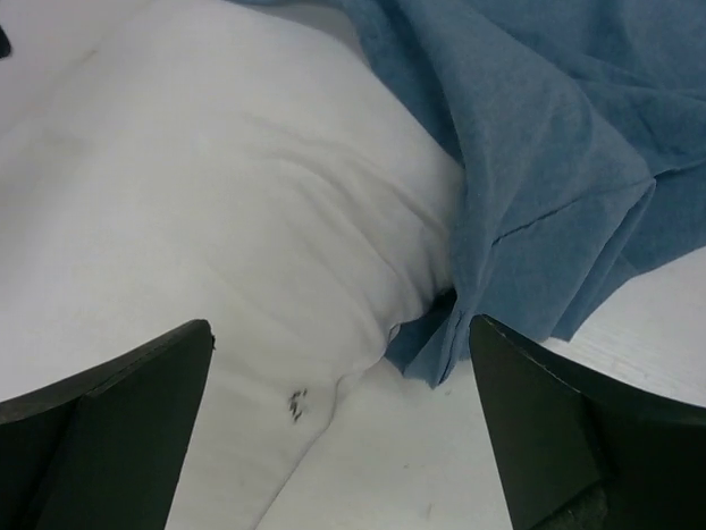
From the camera's viewpoint, the closer of the spot at x=552, y=109 and the spot at x=50, y=82 is the spot at x=552, y=109.
From the camera's viewpoint, the closer of the spot at x=646, y=132 and the spot at x=143, y=510 is the spot at x=143, y=510.
From the camera's viewpoint, the closer of the spot at x=586, y=470 and the bare counter located at x=387, y=482 is the spot at x=586, y=470.
Along the camera's viewing axis, the spot at x=301, y=507 is 32.7 centimeters out.
A straight line from the bare counter located at x=387, y=482 to the spot at x=646, y=132 would be 33.3 centimeters long.
